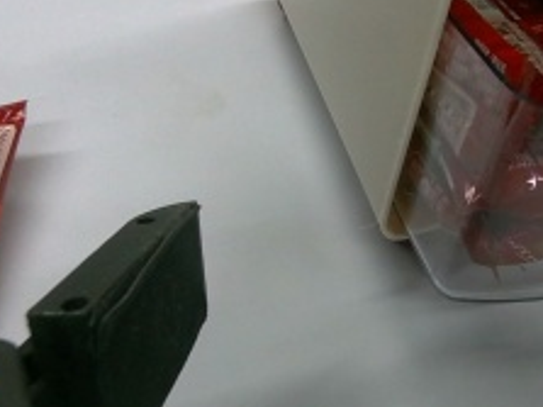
- I'd like the distance from the camera to point 217,218. Roughly is fine. Reply in plain English.
- 6 inches or so.
- Is the distance from the camera to point 91,198 smaller than the distance from the camera to point 217,320?
- no
- More than 10 inches between the camera and point 144,49?
- no
- Any idea how far point 144,49 is from point 91,198? Roughly is fine. Reply in plain English.
- Approximately 3 inches.
- For the log: distance between point 149,337 and point 8,332? Roughly is fine. Reply in plain English.
- I'd say 3 inches.
- Which is nearer to the camera, would you say: point 149,337 or point 327,237? Reply in plain English.
- The closer one is point 149,337.
- How far from the camera would you say point 8,332 is? Roughly is fine. Reply in plain English.
- Close to 6 inches.
